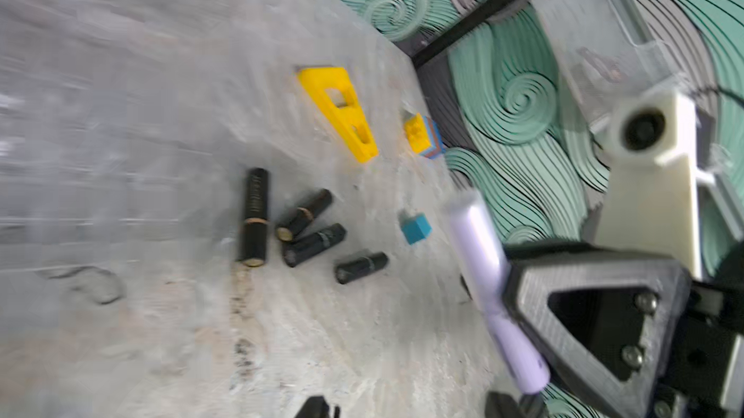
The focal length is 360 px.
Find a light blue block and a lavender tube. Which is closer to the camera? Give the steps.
Light blue block: at (417, 227), depth ≈ 50.5 cm
Lavender tube: at (467, 218), depth ≈ 12.5 cm
Comparison: 12.5 < 50.5
Closer: lavender tube
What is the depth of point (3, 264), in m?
0.177
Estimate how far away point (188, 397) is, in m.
0.221
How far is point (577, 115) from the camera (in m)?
0.728
